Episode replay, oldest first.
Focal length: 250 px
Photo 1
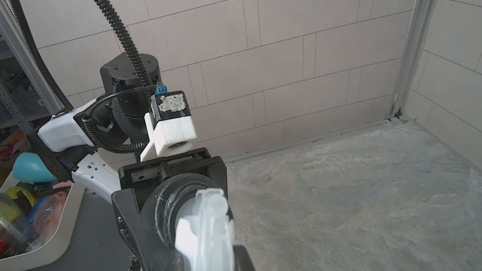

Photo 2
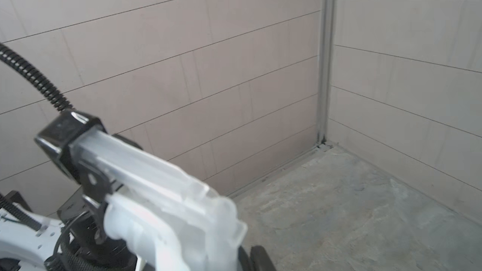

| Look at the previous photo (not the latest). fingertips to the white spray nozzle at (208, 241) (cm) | 1.4 |
